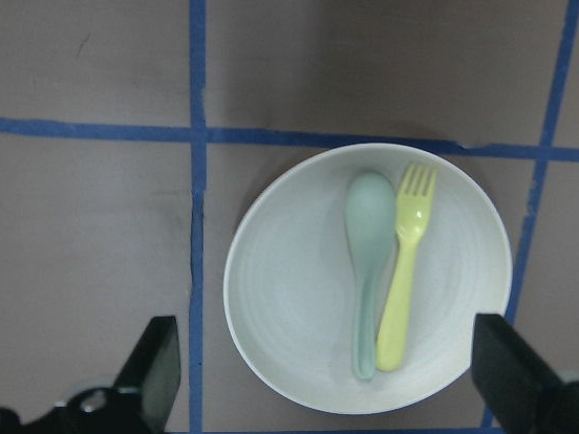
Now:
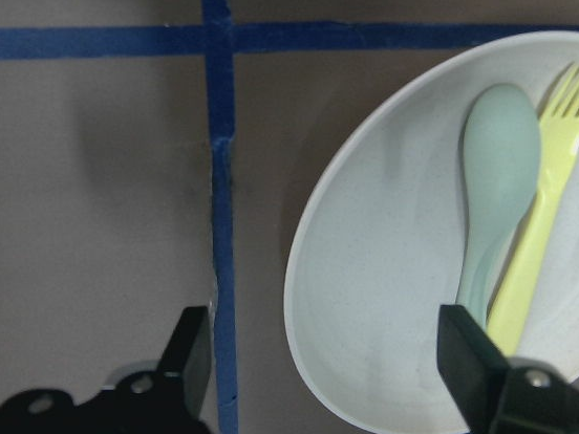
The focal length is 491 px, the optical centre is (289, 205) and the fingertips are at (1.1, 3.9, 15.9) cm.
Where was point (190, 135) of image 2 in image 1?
[180, 187]
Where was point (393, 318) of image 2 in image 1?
[309, 321]
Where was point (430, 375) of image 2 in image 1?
[337, 370]
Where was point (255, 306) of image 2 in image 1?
[215, 300]
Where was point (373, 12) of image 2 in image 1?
[288, 125]
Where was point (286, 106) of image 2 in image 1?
[236, 174]
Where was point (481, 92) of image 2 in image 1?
[358, 175]
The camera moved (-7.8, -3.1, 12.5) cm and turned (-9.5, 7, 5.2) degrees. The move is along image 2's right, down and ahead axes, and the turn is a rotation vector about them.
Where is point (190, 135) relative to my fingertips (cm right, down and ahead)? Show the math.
Same point in image 1: (180, 187)
Lens distortion: small
Without the rotation = (180, 187) rotated by (9.5, -7, -5.2) degrees = (107, 116)
Disparity in x = 107 − 190 = -83 px
Pixels from centre = 107 − 289 = -182 px
Depth = (focal length × move right − pixels from centre × move ahead) ÷ disparity = (491 × (-7.8) − (-182) × 12.5) ÷ (-83) = (-3829.8 − (-2275)) ÷ (-83) = -1554.8 ÷ (-83) = 18.7 cm
Right of the camera = (x − centre x) × depth ÷ focal length = (190 − 289) × 18.7 ÷ 491 = -3.8 cm
Down from the camera = (y − centre y) × depth ÷ focal length = (135 − 205) × 18.7 ÷ 491 = -2.7 cm
Offset = (right, down, depth) − fingertips = (-3.8, -2.7, 18.7) − (1.1, 3.9, 15.9) = (-4.9, -6.6, 2.8) cm
Is that point where the fingertips would close? no
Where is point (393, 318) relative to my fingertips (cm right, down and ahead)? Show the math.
Same point in image 1: (309, 321)
Lens distortion: small
Without the rotation = (309, 321) rotated by (9.5, -7, -5.2) degrees = (256, 238)
Disparity in x = 256 − 393 = -137 px
Pixels from centre = 256 − 289 = -33 px
Depth = (focal length × move right − pixels from centre × move ahead) ÷ disparity = (491 × (-7.8) − (-33) × 12.5) ÷ (-137) = (-3829.8 − (-412.5)) ÷ (-137) = -3417.3 ÷ (-137) = 24.9 cm
Right of the camera = (x − centre x) × depth ÷ focal length = (393 − 289) × 24.9 ÷ 491 = 5.3 cm
Down from the camera = (y − centre y) × depth ÷ focal length = (318 − 205) × 24.9 ÷ 491 = 5.7 cm
Offset = (right, down, depth) − fingertips = (5.3, 5.7, 24.9) − (1.1, 3.9, 15.9) = (4.2, 1.8, 9.0) cm
Is that point where the fingertips would close? no
